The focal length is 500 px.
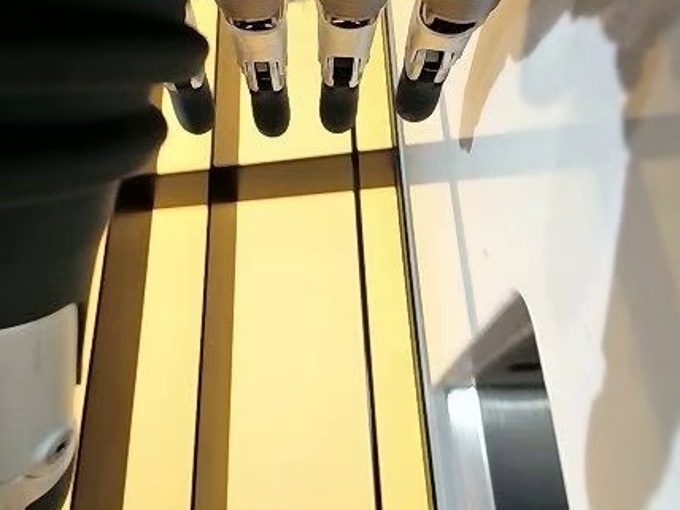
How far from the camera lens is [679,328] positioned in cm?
11.8

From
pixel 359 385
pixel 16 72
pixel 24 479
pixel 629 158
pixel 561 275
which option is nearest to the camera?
pixel 16 72

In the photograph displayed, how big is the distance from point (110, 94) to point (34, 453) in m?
0.049

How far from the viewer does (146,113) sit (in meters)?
0.063

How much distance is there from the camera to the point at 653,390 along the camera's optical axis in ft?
0.422

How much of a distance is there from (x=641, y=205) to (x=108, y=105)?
0.117 metres

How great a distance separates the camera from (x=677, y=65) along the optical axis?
0.376ft

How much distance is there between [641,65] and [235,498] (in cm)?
58.9

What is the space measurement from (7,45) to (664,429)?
0.477ft

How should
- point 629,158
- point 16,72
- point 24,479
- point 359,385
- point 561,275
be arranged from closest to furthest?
1. point 16,72
2. point 24,479
3. point 629,158
4. point 561,275
5. point 359,385

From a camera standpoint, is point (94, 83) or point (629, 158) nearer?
point (94, 83)

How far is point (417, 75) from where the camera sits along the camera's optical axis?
0.149m

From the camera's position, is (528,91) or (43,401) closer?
(43,401)

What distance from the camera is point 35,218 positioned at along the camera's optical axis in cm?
5.0

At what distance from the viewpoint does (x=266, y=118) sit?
0.605 feet

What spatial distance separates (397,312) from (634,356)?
1.597 ft

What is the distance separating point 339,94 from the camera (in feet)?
0.579

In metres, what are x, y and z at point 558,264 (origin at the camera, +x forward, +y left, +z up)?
(0.163, -0.066, -0.003)

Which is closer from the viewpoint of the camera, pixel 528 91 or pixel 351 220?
pixel 528 91

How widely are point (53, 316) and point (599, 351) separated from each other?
0.480 feet

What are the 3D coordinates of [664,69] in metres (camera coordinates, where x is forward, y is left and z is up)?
(0.117, -0.068, 0.039)

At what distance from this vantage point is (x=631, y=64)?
115 mm

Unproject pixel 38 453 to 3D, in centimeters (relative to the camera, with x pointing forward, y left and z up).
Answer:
(6.4, 4.2, -2.8)
